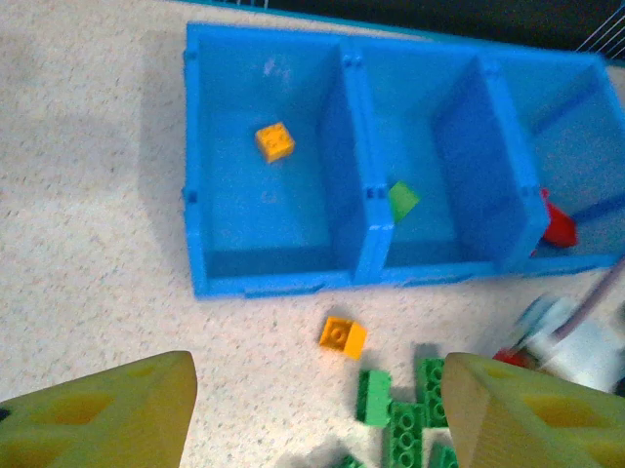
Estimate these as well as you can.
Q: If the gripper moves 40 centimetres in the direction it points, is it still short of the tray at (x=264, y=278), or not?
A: no
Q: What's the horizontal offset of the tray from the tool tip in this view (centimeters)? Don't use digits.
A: five centimetres to the left
